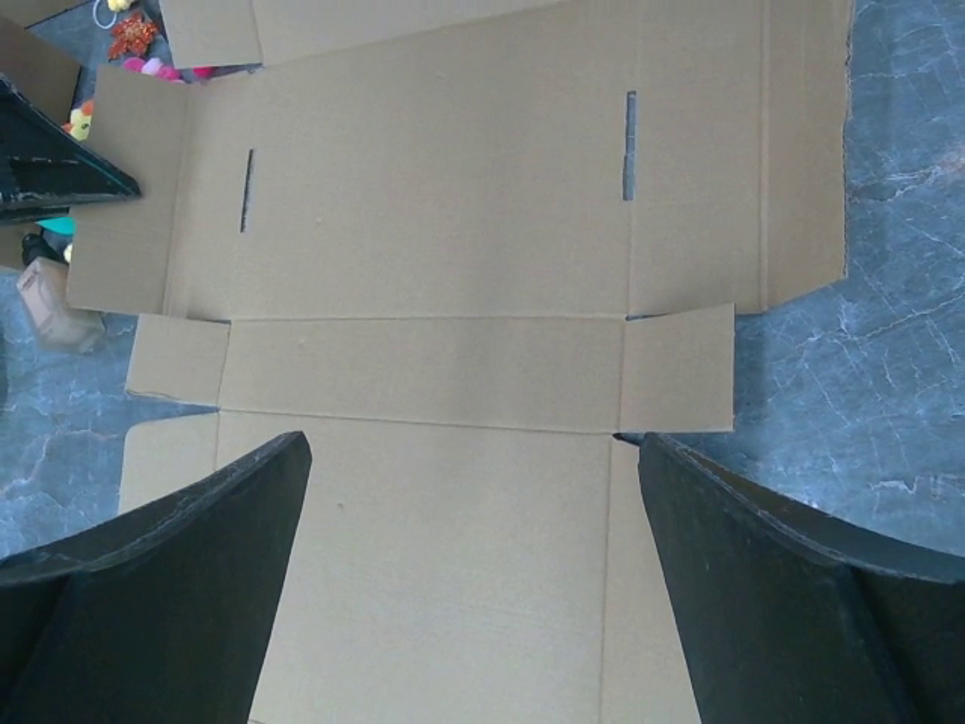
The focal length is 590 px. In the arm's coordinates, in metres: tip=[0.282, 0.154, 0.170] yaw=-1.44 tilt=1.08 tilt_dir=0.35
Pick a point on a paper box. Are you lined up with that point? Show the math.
Paper box: at (389, 248)
Spot straight below the gripper: (595, 455)
Gap right in the image ≈ -0.117 m
Gap up in the image ≈ 0.123 m
Image right, in the arm's axes = (cos(yaw), sin(yaw)) = (cos(-1.44), sin(-1.44)) = (0.130, -0.991)
Image up, in the arm's axes = (-sin(yaw), cos(yaw)) = (0.991, 0.130)
Move = gap right * image right + gap up * image up = -0.117 * (0.130, -0.991) + 0.123 * (0.991, 0.130) = (0.107, 0.132) m
Target = tip + move = (0.282, 0.154) + (0.107, 0.132) = (0.389, 0.286) m
Length of the move = sqrt(0.107^2 + 0.132^2) = 0.170 m
Lined up (within 0.02 m)? 0.170 >= 0.02, so no
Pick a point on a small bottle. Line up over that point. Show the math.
Small bottle: at (65, 331)
Spot straight below the gripper: (595, 455)
Gap right in the image ≈ -0.371 m
Gap up in the image ≈ 0.091 m
Image right, in the arm's axes = (cos(yaw), sin(yaw)) = (cos(-1.44), sin(-1.44)) = (0.130, -0.991)
Image up, in the arm's axes = (-sin(yaw), cos(yaw)) = (0.991, 0.130)
Move = gap right * image right + gap up * image up = -0.371 * (0.130, -0.991) + 0.091 * (0.991, 0.130) = (0.042, 0.379) m
Target = tip + move = (0.282, 0.154) + (0.042, 0.379) = (0.324, 0.533) m
Length of the move = sqrt(0.042^2 + 0.379^2) = 0.381 m
Already lined up (within 0.02 m)? 0.381 >= 0.02, so no
